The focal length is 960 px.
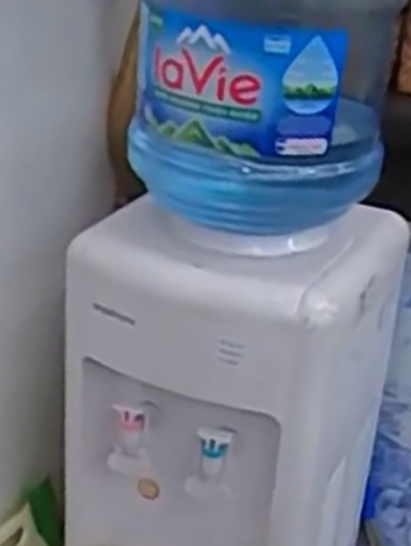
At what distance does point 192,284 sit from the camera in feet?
3.113

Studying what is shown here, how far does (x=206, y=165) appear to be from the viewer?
96.7cm

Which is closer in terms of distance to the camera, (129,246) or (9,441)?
(129,246)

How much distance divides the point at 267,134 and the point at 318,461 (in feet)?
1.081

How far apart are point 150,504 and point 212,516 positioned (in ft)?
0.294

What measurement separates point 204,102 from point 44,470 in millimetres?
546

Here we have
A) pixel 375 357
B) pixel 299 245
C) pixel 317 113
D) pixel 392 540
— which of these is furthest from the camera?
pixel 392 540

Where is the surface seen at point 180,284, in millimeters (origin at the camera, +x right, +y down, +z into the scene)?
(-25, 11, 955)

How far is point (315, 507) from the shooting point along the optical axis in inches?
39.10

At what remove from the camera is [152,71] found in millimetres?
1018

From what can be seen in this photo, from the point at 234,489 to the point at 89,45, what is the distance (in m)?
0.526

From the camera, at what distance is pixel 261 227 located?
3.331 ft

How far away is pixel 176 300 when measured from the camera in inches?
36.97

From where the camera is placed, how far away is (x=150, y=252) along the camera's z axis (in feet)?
3.290

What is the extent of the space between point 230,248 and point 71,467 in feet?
1.222

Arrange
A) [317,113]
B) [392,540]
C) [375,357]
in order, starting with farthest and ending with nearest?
[392,540] > [375,357] > [317,113]

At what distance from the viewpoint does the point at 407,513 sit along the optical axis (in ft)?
4.226

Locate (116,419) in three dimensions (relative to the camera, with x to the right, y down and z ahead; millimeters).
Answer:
(-96, 158, 1026)

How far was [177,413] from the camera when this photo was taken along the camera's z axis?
103.5cm

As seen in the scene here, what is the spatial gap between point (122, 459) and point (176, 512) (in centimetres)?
10.8

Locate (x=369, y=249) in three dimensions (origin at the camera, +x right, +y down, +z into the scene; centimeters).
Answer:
(17.4, -2.4, 103.2)

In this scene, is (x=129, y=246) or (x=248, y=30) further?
(x=129, y=246)

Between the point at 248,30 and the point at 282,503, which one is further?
the point at 282,503
